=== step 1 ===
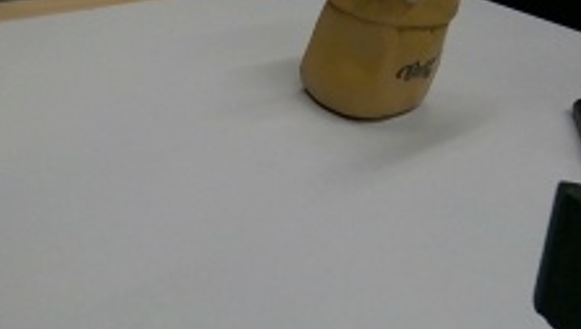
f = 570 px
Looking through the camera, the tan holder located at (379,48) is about 0.33 metres away.
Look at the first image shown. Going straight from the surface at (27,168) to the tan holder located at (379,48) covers 0.20 metres.
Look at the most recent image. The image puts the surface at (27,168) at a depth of 0.26 metres.
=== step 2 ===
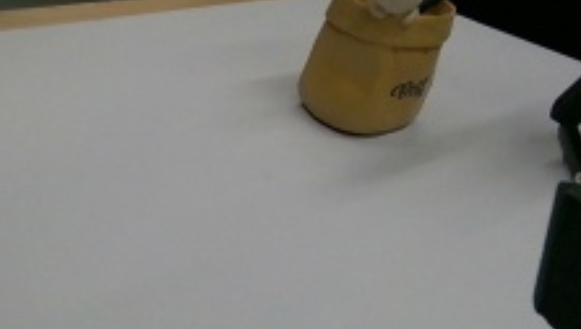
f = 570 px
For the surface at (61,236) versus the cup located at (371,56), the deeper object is the cup located at (371,56).
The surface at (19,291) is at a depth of 0.20 metres.
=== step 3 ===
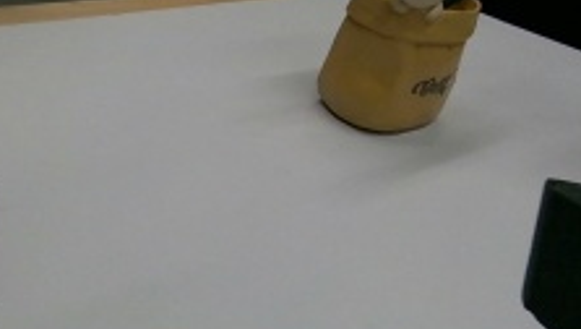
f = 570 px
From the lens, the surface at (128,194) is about 0.26 metres away.
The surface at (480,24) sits 0.62 metres from the camera.
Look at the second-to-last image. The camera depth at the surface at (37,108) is 0.32 metres.
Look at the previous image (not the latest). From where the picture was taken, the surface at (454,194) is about 0.33 metres away.
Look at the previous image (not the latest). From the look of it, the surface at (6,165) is 0.27 metres from the camera.
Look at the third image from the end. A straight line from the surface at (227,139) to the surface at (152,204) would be 0.07 metres long.
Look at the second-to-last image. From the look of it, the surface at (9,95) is 0.33 metres from the camera.
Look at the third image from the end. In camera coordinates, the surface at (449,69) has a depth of 0.45 metres.
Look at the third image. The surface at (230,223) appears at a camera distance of 0.26 metres.
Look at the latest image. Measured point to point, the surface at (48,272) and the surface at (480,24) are 0.53 metres apart.
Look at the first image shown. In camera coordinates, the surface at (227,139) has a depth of 0.31 metres.
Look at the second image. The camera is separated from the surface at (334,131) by 0.37 metres.
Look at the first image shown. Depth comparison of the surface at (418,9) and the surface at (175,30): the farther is the surface at (175,30).
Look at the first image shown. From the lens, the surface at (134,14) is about 0.45 metres away.
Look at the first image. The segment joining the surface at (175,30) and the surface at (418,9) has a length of 0.20 metres.
